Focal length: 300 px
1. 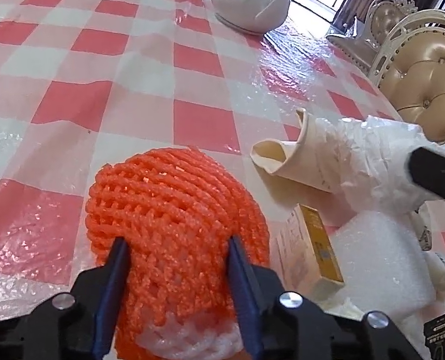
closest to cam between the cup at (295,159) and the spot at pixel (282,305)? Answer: The spot at pixel (282,305).
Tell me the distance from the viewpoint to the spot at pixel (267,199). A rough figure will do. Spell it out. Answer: Twenty-two centimetres.
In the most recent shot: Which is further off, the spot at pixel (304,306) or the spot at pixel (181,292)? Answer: The spot at pixel (181,292).
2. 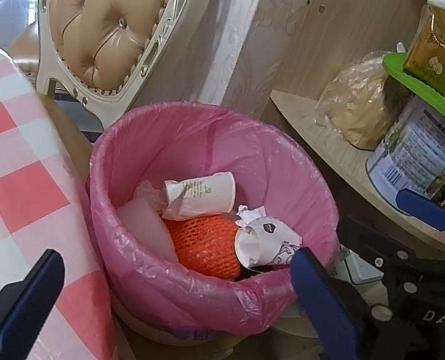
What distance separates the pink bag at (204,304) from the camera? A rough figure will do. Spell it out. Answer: Eighteen centimetres.
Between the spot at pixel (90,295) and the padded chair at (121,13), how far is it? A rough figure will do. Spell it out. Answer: Forty-seven centimetres.
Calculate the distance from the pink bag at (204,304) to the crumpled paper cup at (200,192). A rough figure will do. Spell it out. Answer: Eighteen centimetres.
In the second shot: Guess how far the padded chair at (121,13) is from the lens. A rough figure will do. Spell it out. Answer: Forty-five centimetres.
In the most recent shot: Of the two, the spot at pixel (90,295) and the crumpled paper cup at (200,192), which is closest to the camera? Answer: The spot at pixel (90,295).
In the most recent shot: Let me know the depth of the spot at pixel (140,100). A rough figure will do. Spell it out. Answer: Fifty centimetres.
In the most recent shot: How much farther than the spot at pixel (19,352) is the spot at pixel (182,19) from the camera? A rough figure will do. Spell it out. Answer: Thirty-four centimetres.
